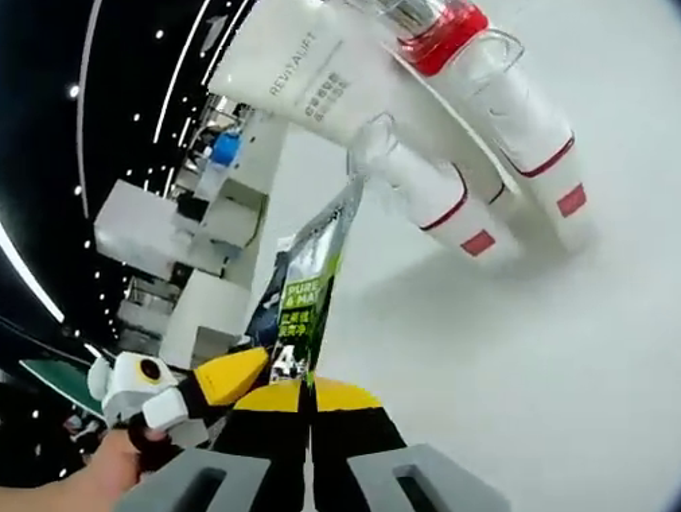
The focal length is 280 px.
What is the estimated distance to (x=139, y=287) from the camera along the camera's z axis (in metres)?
4.285

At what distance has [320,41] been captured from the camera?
0.278 ft

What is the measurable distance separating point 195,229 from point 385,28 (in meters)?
4.040

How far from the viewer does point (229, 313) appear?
1872 mm

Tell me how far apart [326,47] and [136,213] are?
15.983 feet

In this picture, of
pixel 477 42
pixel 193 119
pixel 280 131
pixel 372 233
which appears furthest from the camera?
pixel 193 119

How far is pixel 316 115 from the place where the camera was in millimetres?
107

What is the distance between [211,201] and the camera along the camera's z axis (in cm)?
312.9

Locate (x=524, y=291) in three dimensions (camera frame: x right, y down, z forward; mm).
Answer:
(108, 20, 140)

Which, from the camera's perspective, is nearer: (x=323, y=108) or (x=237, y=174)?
(x=323, y=108)

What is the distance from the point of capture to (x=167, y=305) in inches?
182.25

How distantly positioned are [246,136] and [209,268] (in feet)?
8.010

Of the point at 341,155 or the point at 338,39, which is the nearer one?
the point at 338,39

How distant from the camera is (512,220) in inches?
6.34

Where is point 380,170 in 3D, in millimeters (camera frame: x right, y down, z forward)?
(15, -31, 101)

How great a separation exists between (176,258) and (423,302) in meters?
4.514

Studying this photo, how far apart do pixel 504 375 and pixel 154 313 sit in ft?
18.859

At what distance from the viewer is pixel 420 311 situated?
0.201m

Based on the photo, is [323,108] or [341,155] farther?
[341,155]

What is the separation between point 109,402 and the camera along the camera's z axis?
14.8 centimetres

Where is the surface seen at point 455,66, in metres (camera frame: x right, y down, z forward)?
(0.041, -0.064, 0.076)

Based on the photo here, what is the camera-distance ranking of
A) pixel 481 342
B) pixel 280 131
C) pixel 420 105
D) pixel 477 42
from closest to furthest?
pixel 477 42
pixel 420 105
pixel 481 342
pixel 280 131

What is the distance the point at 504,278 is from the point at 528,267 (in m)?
0.018
